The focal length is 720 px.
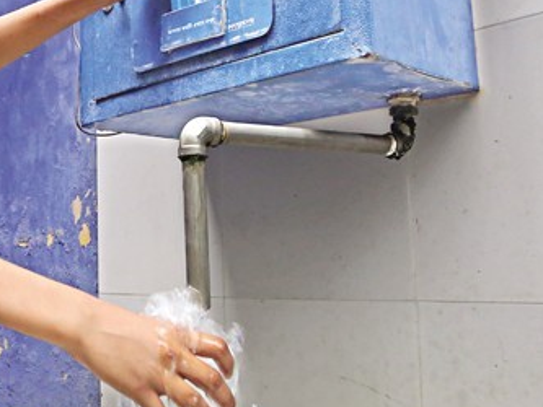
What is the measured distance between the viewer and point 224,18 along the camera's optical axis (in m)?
0.86

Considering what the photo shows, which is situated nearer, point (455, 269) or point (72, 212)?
point (455, 269)

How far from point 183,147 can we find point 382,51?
10.6 inches

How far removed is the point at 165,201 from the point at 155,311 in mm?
426

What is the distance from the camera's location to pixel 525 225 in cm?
96

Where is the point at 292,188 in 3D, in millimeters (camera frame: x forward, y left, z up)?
(1151, -26, 26)

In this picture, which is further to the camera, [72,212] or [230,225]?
[72,212]

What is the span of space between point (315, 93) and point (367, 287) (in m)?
0.31

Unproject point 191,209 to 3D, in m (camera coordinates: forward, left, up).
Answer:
(0.94, 0.11, -0.01)

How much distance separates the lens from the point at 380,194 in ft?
3.50

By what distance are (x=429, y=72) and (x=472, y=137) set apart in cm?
15

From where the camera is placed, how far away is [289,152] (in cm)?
116

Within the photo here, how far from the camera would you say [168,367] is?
2.01ft

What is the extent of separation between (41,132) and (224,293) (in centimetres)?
66

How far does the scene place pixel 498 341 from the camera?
38.2 inches

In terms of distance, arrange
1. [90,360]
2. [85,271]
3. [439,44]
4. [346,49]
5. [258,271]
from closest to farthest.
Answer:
[90,360] < [346,49] < [439,44] < [258,271] < [85,271]

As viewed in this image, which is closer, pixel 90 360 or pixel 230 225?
pixel 90 360

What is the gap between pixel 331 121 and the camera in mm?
1090

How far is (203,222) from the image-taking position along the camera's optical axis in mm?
946

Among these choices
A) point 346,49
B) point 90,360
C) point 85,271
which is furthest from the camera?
point 85,271

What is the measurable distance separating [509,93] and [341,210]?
28 cm

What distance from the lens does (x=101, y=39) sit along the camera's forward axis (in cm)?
101

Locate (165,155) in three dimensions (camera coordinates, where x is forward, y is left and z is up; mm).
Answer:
(1294, 196, 88)
